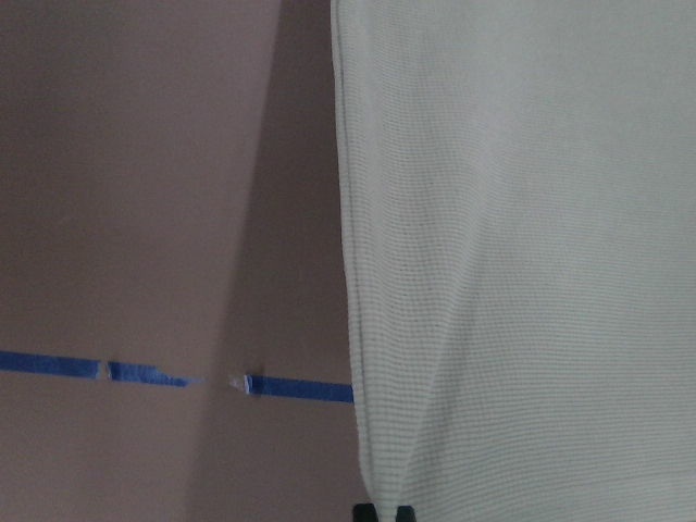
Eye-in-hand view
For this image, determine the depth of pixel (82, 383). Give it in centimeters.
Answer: 25.8 centimeters, roughly.
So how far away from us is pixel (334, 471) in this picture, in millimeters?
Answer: Pixel (334, 471) sits about 277 millimeters away.
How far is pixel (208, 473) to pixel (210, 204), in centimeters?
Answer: It's about 14.2 centimeters.
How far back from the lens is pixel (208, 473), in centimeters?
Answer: Pixel (208, 473) sits about 26.8 centimeters away.
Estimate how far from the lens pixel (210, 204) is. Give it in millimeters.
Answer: Pixel (210, 204) sits about 268 millimeters away.
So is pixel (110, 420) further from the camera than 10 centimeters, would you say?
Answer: yes
